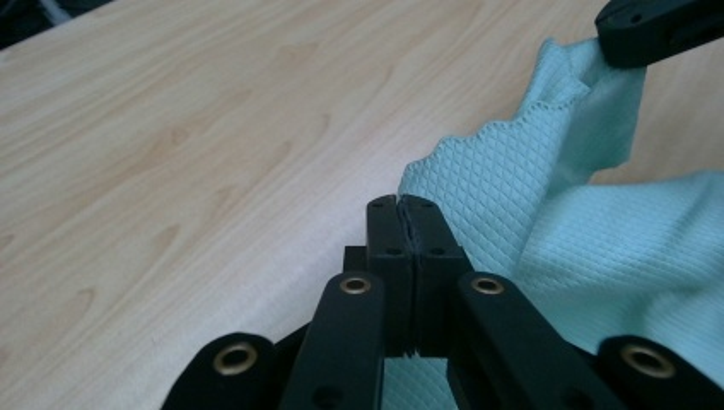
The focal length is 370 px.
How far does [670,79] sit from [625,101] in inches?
6.97

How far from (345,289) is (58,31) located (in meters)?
0.376

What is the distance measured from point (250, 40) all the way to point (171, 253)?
18.4 centimetres

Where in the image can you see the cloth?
(547, 229)

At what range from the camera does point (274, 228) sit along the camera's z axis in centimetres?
20.8

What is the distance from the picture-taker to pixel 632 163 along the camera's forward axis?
226 mm

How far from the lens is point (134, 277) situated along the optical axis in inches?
7.66

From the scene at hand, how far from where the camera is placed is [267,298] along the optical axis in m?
0.188

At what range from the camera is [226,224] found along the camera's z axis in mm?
210

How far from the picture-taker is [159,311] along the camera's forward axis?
185 mm

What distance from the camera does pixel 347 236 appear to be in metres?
0.204

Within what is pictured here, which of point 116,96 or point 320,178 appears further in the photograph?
point 116,96

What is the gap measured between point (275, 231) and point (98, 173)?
0.405ft

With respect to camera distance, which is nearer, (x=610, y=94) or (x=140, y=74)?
(x=610, y=94)

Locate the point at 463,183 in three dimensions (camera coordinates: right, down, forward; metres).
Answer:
(0.027, -0.006, 0.098)

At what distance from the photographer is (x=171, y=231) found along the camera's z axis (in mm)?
208

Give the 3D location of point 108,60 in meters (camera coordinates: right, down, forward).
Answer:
(-0.196, -0.112, 0.284)

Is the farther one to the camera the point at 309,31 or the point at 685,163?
the point at 309,31
